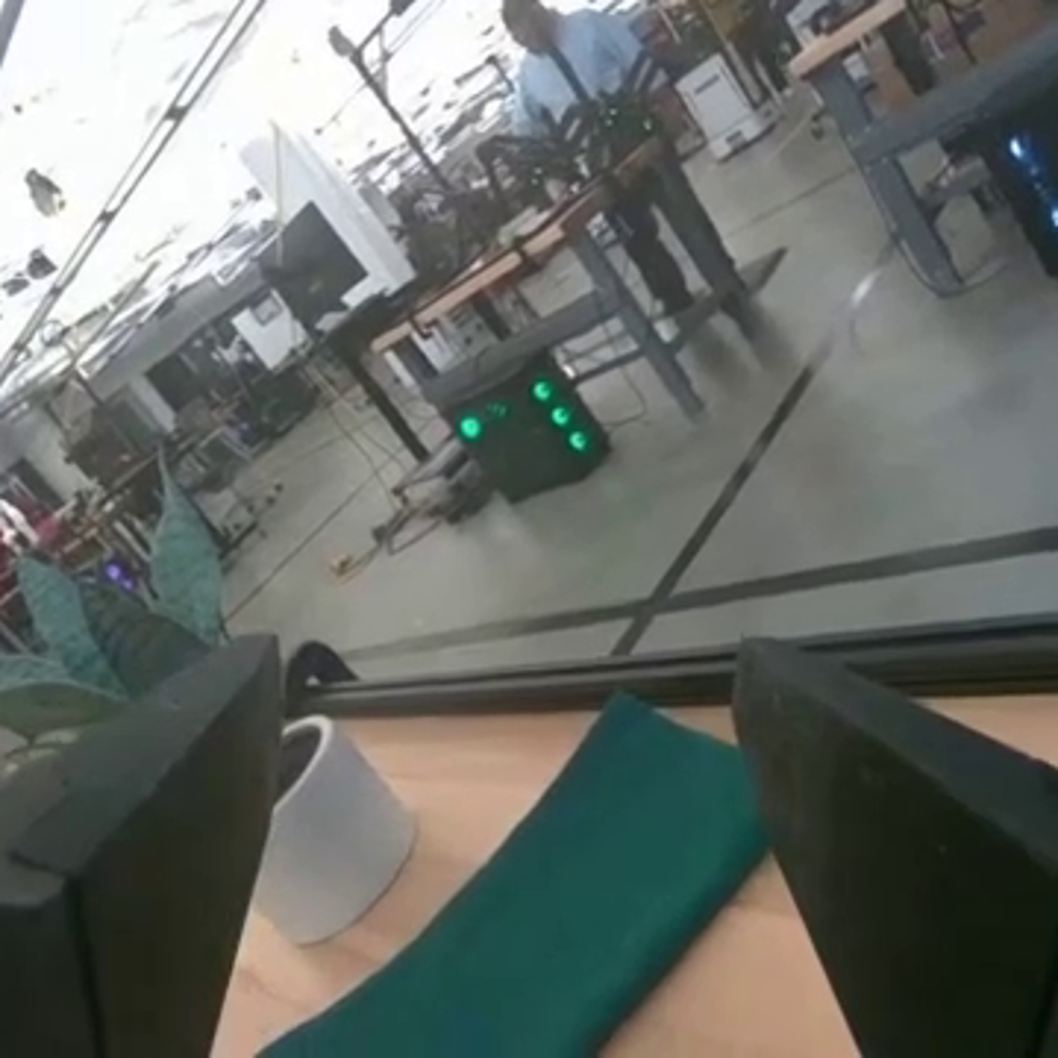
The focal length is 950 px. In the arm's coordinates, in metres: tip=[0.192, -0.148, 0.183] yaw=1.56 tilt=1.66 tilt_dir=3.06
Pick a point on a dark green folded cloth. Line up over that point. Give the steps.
Dark green folded cloth: at (556, 894)
Where the gripper would land: below the picture
Gap right in the picture ≈ -0.083 m
Gap up in the picture ≈ 0.227 m
Picture right, in the arm's axes = (cos(yaw), sin(yaw)) = (cos(1.56), sin(1.56)) = (0.011, 1.000)
Picture up, in the arm's axes = (-sin(yaw), cos(yaw)) = (-1.000, 0.011)
Move = gap right × picture right + gap up × picture up = -0.083 × (0.011, 1.000) + 0.227 × (-1.000, 0.011) = (-0.228, -0.081) m
New position = tip + move = (0.192, -0.148) + (-0.228, -0.081) = (-0.036, -0.229) m
Distance to move = √((-0.228)² + (-0.081)²) = 0.242 m
Lined up already (within 0.02 m)? 0.242 ≥ 0.02, so no
